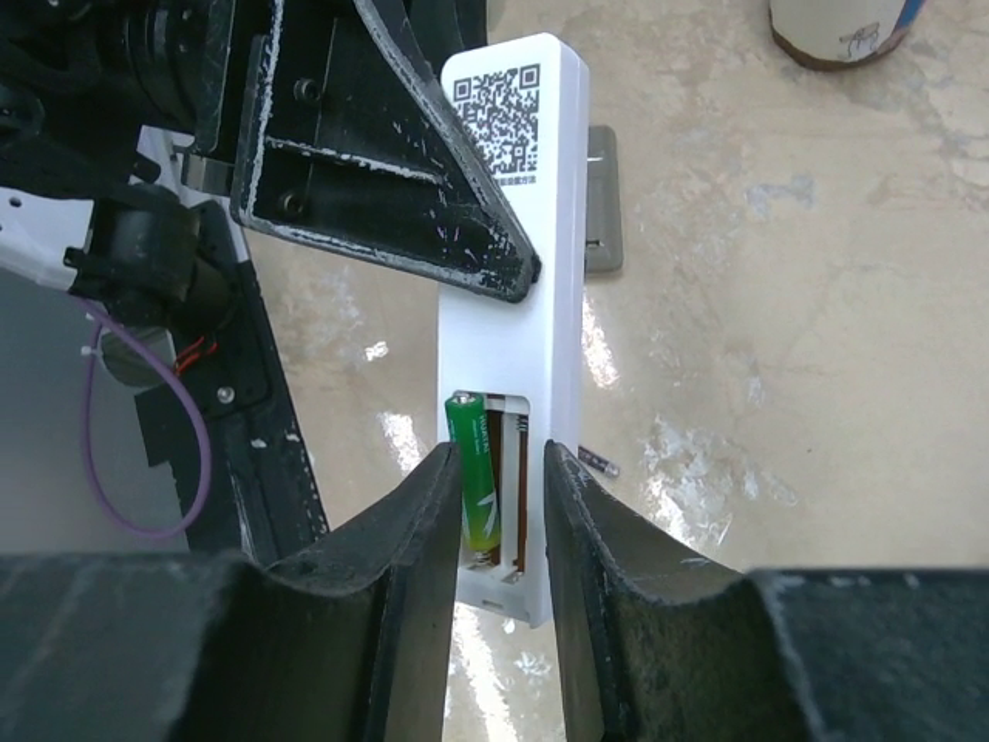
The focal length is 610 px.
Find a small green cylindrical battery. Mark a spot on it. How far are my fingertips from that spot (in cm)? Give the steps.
Where the fingertips would meet: at (501, 453), depth ≈ 14.9 cm
Small green cylindrical battery: at (465, 408), depth ≈ 15.4 cm
Ahead = object depth − fingertip depth = 15.4 − 14.9 = 0.5 cm
Right of the fingertips ≈ -0.9 cm
Down from the fingertips ≈ -1.1 cm
Distance = √(ahead² + right² + down²) = √(0.5² + (-0.9)² + (-1.1)²) = 1.5 cm
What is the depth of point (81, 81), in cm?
21.6
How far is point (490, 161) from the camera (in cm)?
15.1
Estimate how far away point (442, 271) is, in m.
0.151
